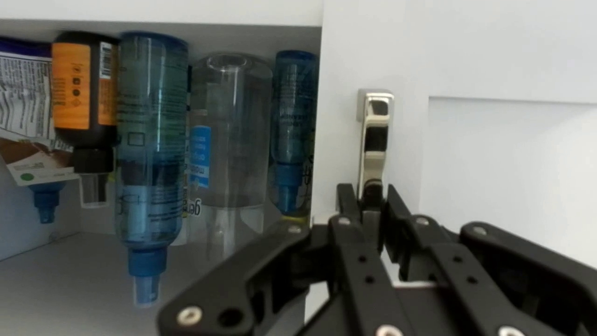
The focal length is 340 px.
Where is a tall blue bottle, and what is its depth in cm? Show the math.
Location: (151, 103)
Opposite edges: (147, 305), (154, 33)
Size in the image = sqrt((154 - 147)^2 + (305 - 33)^2) = 272 px
Real size ≈ 19.6 cm
Distance from the camera = focal length * real size / size in the image = 340 * 19.6 / 272 = 24.5 cm
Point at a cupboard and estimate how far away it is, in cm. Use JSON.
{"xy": [61, 280], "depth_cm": 37.0}
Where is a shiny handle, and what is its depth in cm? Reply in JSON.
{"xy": [375, 133], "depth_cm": 15.5}
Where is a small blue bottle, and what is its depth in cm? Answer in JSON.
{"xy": [294, 107], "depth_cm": 26.2}
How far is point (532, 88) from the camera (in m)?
0.174
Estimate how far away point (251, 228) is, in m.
0.295
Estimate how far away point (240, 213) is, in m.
0.288
